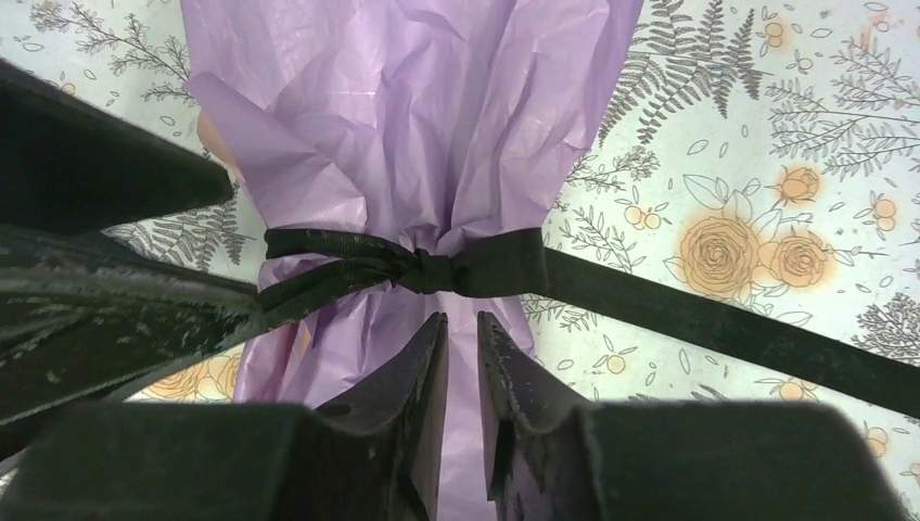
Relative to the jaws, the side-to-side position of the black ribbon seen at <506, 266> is 1.6 centimetres right.
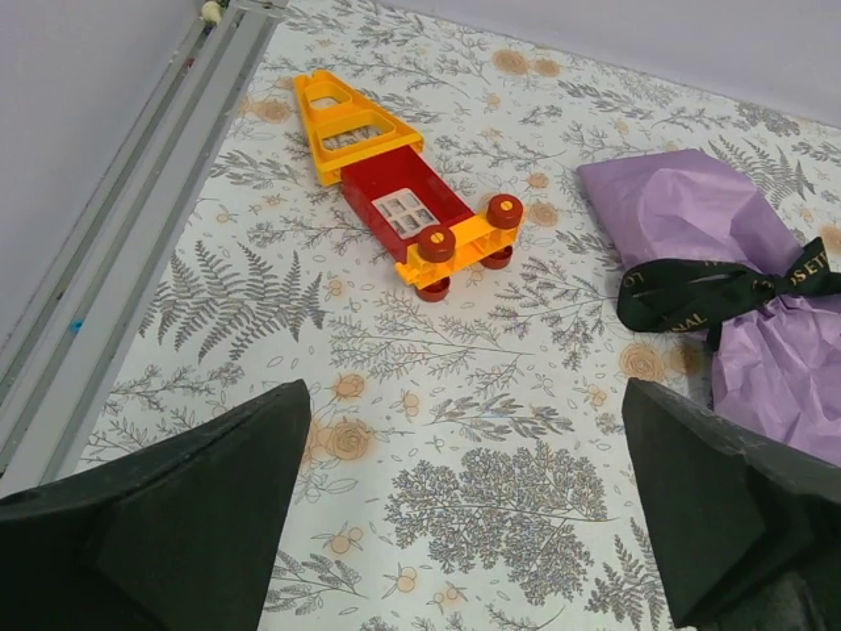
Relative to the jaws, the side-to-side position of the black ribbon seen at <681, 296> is 16.6 centimetres right.
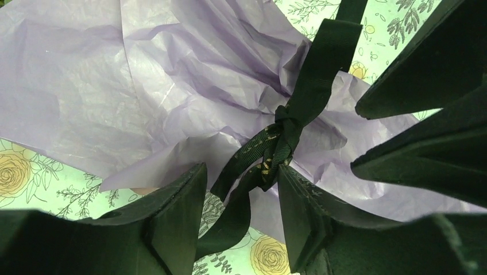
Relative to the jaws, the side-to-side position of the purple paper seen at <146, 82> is 7.1 centimetres left.
